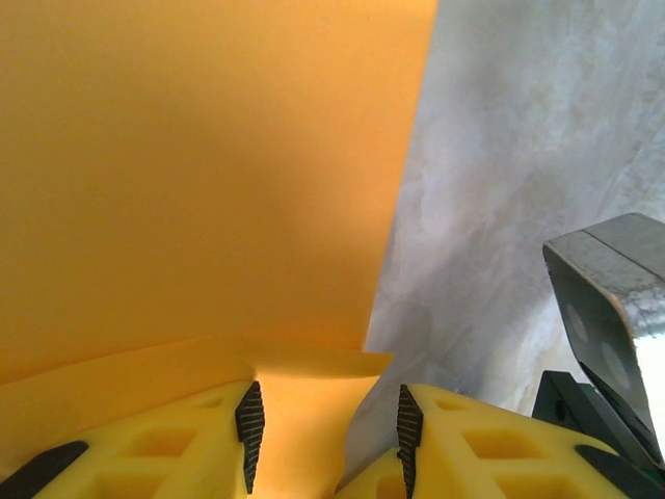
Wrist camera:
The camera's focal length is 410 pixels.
**Which is nearer to us in this shot, the surface at x=307, y=174 or the surface at x=473, y=61? Reply in plain English.**
Going with the surface at x=307, y=174.

**Which one's nearer, the surface at x=507, y=107 or the surface at x=432, y=103? Reply in plain English.**
Should be the surface at x=432, y=103.

**Is it the surface at x=611, y=178 or the surface at x=326, y=87 that's farther from the camera? Reply in plain English.**
My answer is the surface at x=611, y=178.

**Tell me how far into the scene the surface at x=506, y=20 sits, measured from the camera. Reply in plain English.**
Maybe 0.114 meters.

